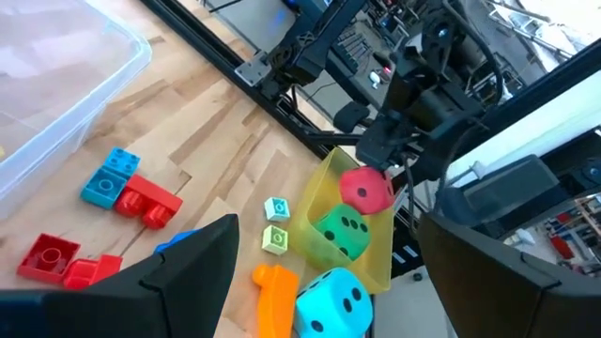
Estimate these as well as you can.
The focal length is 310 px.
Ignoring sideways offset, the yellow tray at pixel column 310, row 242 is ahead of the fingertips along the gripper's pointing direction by 30.4 cm.
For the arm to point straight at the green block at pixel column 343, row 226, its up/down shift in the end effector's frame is 18.9 cm down.
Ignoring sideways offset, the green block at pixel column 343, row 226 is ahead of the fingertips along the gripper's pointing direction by 32.4 cm.
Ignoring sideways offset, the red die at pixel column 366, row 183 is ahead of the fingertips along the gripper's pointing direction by 39.2 cm.
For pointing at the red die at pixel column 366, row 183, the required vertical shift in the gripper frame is down.
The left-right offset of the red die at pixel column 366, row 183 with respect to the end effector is 9.8 cm right.
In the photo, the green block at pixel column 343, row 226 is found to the right of the gripper.
